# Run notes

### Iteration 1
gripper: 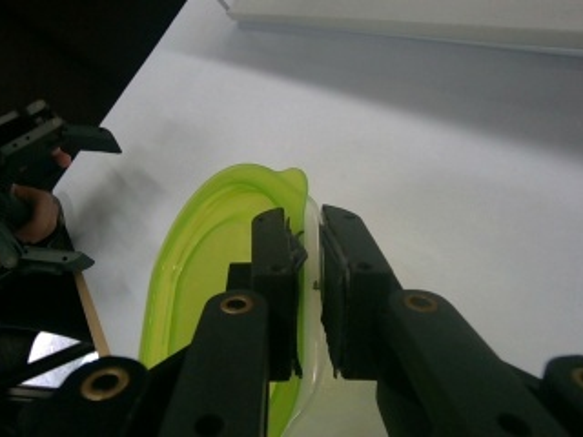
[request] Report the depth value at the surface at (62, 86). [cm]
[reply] 108.0 cm
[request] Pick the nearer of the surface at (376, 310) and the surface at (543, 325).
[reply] The surface at (376, 310)
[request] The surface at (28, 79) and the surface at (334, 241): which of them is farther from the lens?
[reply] The surface at (28, 79)
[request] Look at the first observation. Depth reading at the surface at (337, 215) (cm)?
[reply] 10.3 cm
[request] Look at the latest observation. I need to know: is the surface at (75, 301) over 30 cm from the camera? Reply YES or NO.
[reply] YES

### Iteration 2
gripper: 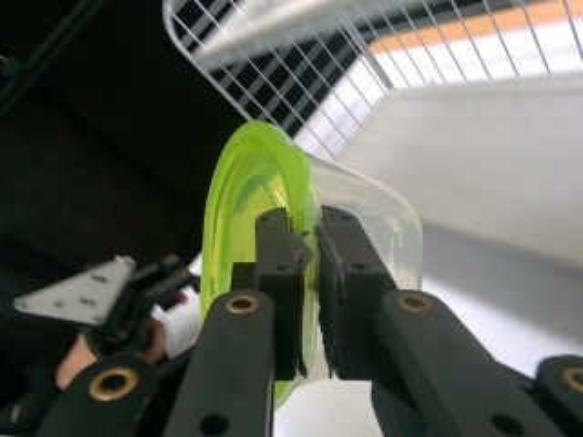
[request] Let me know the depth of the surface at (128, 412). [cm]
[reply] 5.1 cm
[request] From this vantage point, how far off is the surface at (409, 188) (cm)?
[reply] 35.1 cm
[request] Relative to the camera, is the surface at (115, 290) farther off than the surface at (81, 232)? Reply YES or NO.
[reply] NO
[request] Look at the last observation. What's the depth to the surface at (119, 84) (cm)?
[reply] 110.8 cm
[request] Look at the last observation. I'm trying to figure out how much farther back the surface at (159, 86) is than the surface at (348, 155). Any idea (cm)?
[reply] 71.3 cm
